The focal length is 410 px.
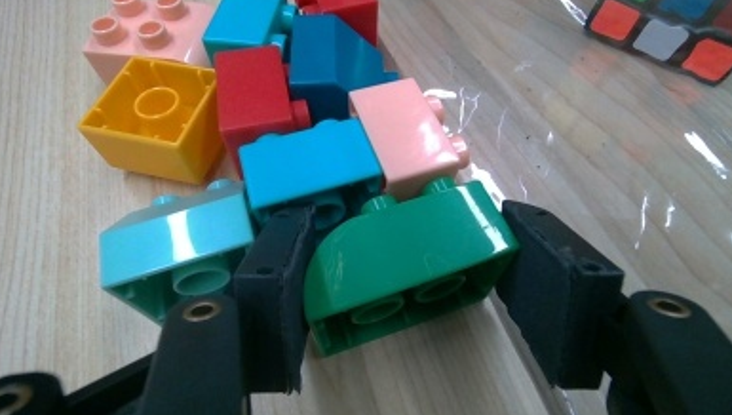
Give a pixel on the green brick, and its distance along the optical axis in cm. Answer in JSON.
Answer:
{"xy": [407, 256], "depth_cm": 7.6}

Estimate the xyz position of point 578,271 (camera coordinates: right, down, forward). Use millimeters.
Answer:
(35, 10, 67)

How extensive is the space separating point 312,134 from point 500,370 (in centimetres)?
7.8

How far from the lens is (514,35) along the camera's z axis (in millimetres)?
173

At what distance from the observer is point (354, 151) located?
0.330 feet

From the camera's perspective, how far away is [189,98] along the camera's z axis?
0.442 ft

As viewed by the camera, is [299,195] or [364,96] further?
[364,96]

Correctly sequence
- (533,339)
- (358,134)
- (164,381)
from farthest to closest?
(358,134) → (533,339) → (164,381)

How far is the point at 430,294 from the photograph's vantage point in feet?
0.286

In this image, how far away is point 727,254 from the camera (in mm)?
122

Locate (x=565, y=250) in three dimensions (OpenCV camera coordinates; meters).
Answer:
(0.035, 0.008, 0.073)

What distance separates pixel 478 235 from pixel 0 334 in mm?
126

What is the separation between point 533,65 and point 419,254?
0.123 meters

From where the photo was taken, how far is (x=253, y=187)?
0.270ft

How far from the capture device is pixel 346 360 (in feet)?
0.347

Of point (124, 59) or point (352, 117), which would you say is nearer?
point (352, 117)

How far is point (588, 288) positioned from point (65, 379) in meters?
0.122

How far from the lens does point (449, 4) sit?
184 millimetres
